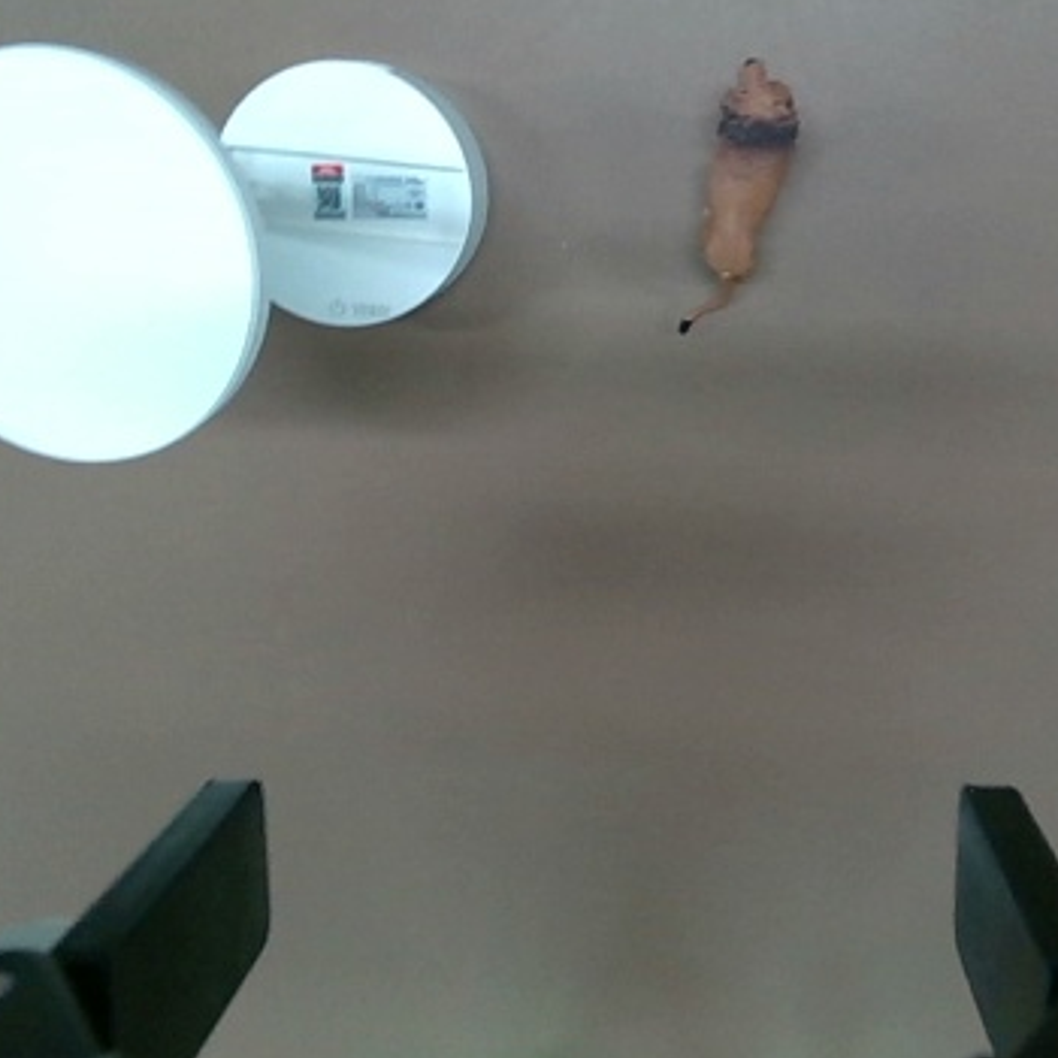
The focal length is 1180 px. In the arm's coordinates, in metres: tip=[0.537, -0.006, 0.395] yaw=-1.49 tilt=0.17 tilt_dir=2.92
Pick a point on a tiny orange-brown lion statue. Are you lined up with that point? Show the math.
Tiny orange-brown lion statue: pixel (757, 131)
Spot straight below the gripper: (710, 289)
Offset right in the picture ≈ 0.023 m
Offset up in the picture ≈ 0.077 m
Picture right, in the arm's axes = (cos(yaw), sin(yaw)) = (cos(-1.49), sin(-1.49)) = (0.081, -0.997)
Picture up, in the arm's axes = (-sin(yaw), cos(yaw)) = (0.997, 0.081)
Move = offset right × picture right + offset up × picture up = 0.023 × (0.081, -0.997) + 0.077 × (0.997, 0.081) = (0.079, -0.017) m
Goal = tip + move = (0.537, -0.006) + (0.079, -0.017) = (0.616, -0.023) m
Distance to move = √(0.079² + (-0.017)²) = 0.081 m
Lined up (within 0.02 m)? 0.081 ≥ 0.02, so no
